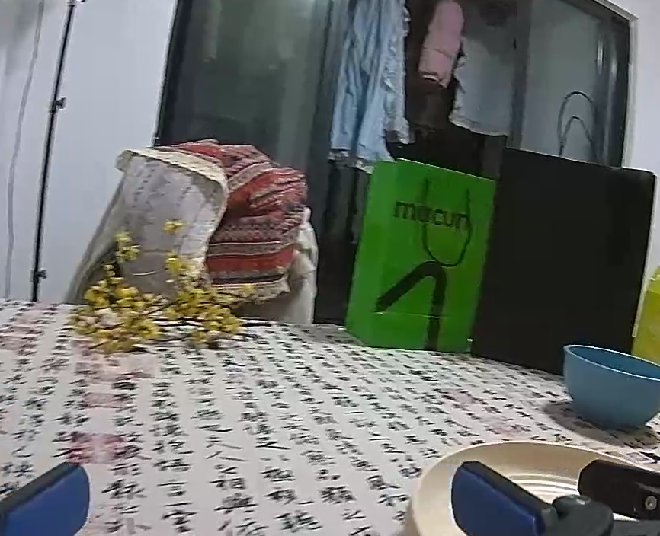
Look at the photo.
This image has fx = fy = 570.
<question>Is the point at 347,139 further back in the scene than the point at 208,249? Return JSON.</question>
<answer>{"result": true}</answer>
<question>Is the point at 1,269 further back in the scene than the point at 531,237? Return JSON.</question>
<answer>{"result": true}</answer>
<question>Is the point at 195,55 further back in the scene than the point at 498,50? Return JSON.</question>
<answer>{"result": false}</answer>
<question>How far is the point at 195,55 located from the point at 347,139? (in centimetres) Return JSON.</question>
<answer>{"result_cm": 111}</answer>
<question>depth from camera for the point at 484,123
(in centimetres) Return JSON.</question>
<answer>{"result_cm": 335}</answer>
